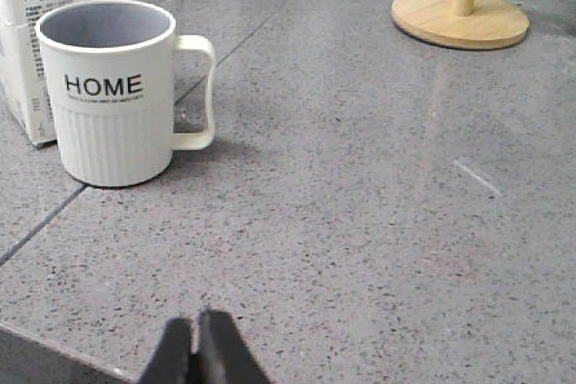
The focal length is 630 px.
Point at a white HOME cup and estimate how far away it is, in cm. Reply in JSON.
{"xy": [107, 51], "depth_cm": 34.5}
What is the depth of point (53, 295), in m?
0.33
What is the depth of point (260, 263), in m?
0.35
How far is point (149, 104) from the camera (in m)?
0.38
